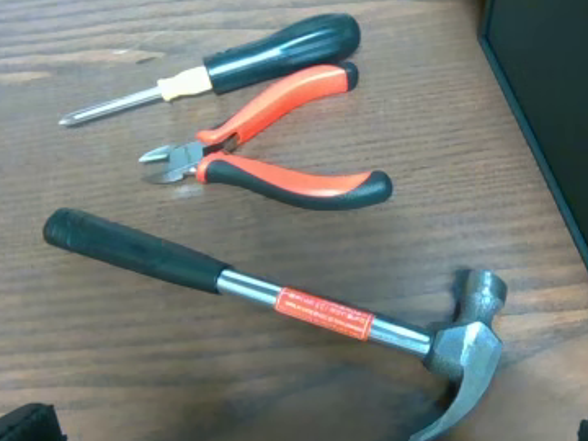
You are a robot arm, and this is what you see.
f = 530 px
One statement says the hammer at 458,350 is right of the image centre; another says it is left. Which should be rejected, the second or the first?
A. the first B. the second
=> B
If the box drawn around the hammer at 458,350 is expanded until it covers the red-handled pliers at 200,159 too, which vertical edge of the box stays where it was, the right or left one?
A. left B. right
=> B
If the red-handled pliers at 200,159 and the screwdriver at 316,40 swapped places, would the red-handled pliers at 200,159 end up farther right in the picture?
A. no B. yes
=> B
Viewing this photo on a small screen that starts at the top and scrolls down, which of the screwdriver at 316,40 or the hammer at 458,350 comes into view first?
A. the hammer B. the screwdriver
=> B
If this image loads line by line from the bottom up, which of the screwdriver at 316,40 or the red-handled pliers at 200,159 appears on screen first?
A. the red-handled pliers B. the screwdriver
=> A
